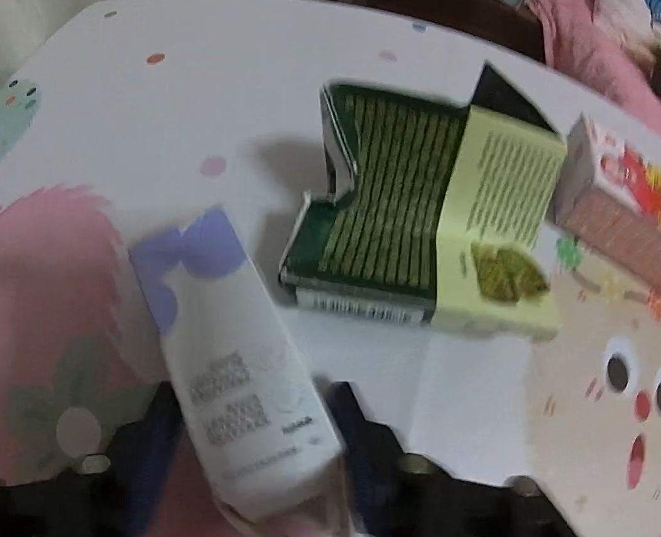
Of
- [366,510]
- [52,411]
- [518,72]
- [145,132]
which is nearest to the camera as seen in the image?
[366,510]

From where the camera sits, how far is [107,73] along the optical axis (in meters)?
0.194

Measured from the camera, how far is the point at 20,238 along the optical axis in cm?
13.8

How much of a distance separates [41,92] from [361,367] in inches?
10.31

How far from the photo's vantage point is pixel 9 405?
4.11 inches

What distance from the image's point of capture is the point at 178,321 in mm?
93

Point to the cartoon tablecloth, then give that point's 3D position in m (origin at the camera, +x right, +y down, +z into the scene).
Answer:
(166, 119), at (-0.079, -0.076, 0.172)

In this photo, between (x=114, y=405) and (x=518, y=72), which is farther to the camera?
(x=518, y=72)

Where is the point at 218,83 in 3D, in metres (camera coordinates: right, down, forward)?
(-0.056, -0.101, 0.186)

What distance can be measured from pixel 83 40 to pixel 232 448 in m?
0.310

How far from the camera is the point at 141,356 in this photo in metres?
0.120

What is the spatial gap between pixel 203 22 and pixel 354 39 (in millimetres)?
105

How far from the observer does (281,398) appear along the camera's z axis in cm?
8.6

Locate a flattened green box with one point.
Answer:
(417, 245)

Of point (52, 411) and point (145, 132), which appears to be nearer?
point (52, 411)

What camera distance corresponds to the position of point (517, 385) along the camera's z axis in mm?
124

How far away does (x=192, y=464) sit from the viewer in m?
0.105

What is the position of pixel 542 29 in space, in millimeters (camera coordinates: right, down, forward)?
(525, -551, 681)

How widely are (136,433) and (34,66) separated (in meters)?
0.303
